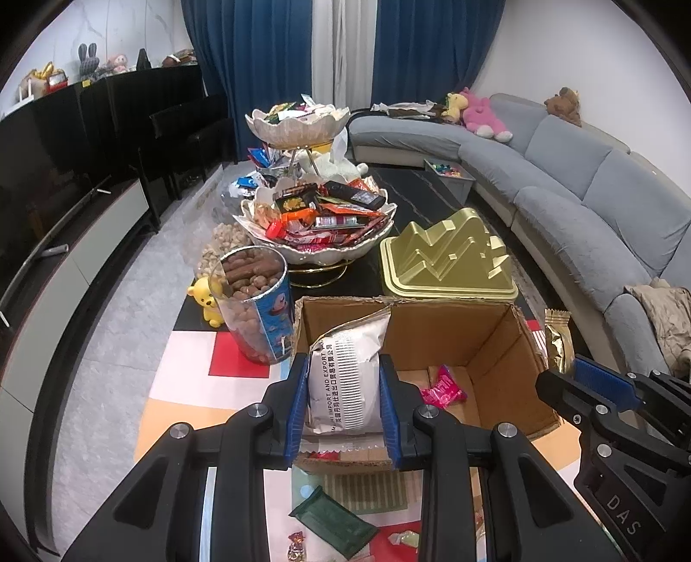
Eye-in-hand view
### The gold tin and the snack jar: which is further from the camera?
The gold tin.

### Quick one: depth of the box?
11.3 inches.

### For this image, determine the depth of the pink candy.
11.7 inches.

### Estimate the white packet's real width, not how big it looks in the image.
1.1 inches.

